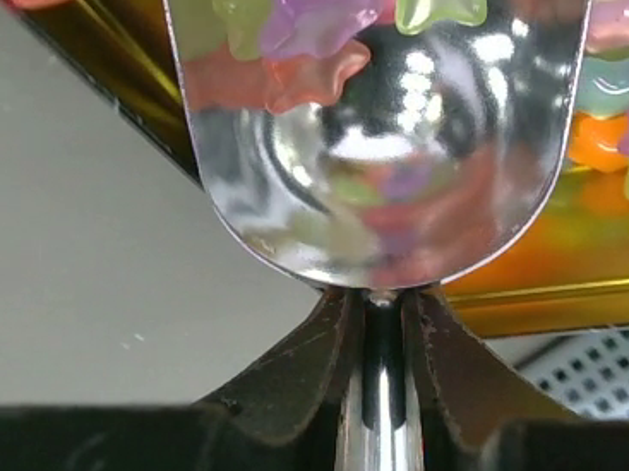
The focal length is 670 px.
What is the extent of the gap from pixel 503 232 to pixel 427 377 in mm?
38

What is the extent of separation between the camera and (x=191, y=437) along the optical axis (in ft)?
0.127

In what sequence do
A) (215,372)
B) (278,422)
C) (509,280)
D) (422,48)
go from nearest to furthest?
(278,422) → (422,48) → (509,280) → (215,372)

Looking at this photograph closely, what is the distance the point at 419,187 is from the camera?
11.2 cm

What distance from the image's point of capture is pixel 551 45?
0.103 meters

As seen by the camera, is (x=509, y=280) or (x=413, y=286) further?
(x=509, y=280)

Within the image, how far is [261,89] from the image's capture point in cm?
10.9

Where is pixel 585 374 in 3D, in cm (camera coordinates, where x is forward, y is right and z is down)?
(34.5, 14.3, 7.4)

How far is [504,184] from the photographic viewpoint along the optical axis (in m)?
0.113

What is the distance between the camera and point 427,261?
0.115 meters

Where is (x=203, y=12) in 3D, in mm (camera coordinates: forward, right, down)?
(104, -17, -34)

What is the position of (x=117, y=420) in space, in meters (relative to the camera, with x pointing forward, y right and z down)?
(0.037, -0.010, 0.009)

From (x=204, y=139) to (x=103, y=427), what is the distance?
81mm

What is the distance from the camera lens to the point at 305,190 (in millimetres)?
114

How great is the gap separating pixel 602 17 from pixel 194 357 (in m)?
0.181

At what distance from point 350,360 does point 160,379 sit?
0.167m

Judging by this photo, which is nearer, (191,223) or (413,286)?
(413,286)

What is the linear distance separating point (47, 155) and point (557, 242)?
5.06 inches

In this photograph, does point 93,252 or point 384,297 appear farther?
point 93,252

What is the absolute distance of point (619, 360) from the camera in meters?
0.336

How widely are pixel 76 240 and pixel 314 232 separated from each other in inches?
3.70

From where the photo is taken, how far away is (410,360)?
0.097m

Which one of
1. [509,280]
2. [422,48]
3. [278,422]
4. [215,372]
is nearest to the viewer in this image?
[278,422]
